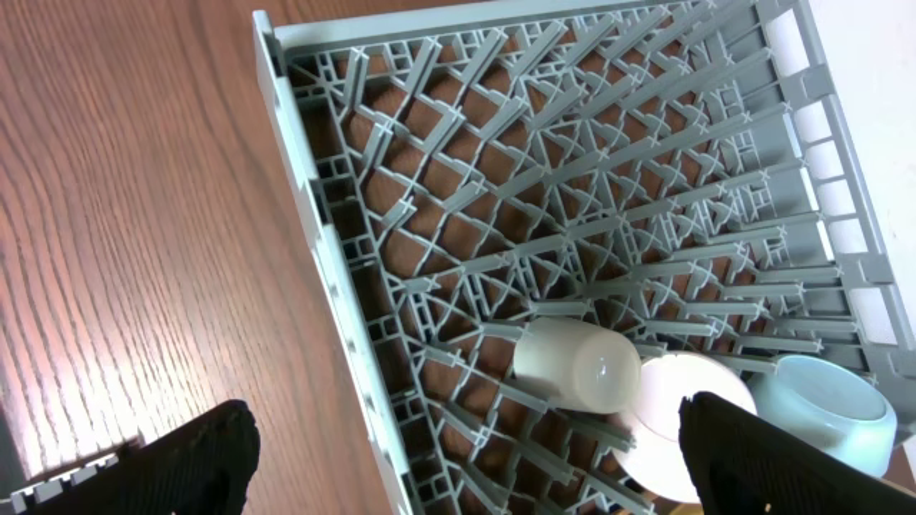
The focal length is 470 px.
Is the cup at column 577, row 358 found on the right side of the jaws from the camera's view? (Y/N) Y
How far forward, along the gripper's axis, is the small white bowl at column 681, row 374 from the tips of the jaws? 8.6 in
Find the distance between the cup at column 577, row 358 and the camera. 12.8 in
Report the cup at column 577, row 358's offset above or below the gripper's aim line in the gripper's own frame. Down by 5.3 in
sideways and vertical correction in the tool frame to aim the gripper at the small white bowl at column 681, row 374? Right by 6.9 in, then down by 6.7 in
